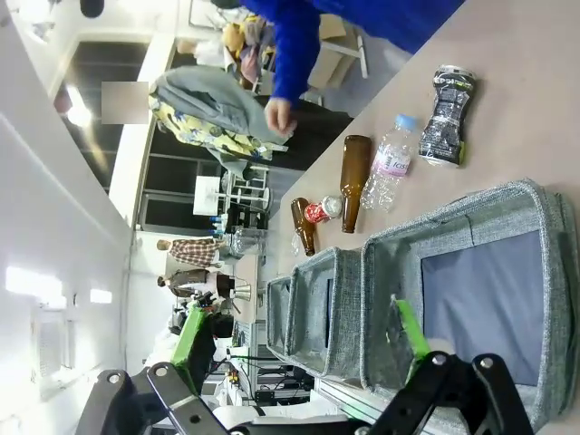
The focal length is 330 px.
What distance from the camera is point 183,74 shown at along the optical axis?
130.2 centimetres

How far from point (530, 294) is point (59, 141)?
11.176ft

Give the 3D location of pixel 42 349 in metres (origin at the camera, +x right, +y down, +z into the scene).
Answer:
(-2.157, 1.089, 2.127)

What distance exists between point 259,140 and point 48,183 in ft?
7.438

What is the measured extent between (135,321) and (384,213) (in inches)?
215.91

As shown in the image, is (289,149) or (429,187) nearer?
(429,187)

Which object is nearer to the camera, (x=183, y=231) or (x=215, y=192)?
(x=215, y=192)

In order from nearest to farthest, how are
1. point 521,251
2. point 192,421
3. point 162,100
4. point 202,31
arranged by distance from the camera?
point 192,421 < point 521,251 < point 162,100 < point 202,31

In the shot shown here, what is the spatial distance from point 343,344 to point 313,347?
0.278m

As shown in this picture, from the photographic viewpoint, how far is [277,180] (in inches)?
170.39

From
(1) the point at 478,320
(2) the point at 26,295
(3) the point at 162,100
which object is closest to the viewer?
(1) the point at 478,320

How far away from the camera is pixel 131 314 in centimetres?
501.9

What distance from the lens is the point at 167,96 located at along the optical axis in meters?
1.327

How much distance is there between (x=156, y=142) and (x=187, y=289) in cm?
285.5

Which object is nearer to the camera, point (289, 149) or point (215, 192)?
point (289, 149)

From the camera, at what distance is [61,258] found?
2700 millimetres

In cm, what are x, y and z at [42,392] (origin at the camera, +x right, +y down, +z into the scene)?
(-213.4, 145.1, 196.9)

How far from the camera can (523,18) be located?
0.865 ft

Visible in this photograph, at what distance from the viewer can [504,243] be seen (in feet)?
0.997

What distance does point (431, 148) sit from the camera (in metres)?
0.380

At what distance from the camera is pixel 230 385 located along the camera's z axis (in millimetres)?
2438

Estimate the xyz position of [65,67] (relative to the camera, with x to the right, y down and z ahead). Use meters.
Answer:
(-3.317, -2.311, 3.654)

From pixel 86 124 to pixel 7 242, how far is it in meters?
3.345
